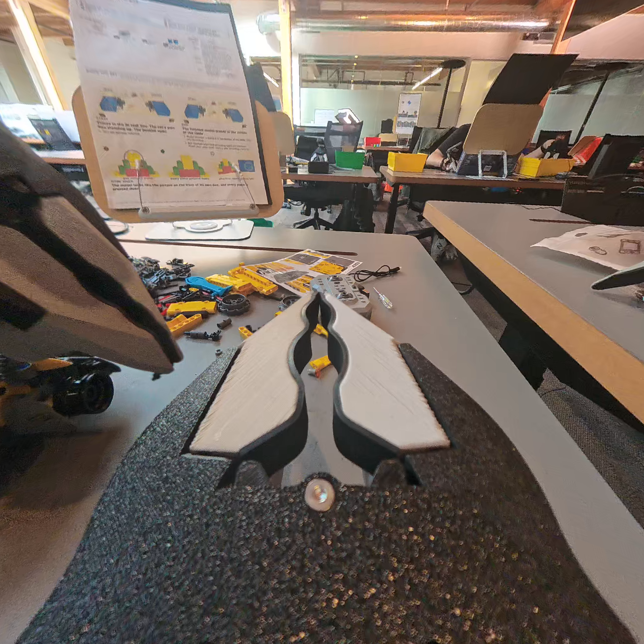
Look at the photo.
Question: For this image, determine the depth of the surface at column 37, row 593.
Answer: 13.3 centimetres

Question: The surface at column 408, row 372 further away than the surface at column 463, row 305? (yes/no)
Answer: no

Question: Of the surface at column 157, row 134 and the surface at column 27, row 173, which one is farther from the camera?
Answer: the surface at column 157, row 134

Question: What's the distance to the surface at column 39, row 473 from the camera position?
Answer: 18.0 centimetres

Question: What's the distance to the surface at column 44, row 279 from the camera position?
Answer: 11.3 centimetres

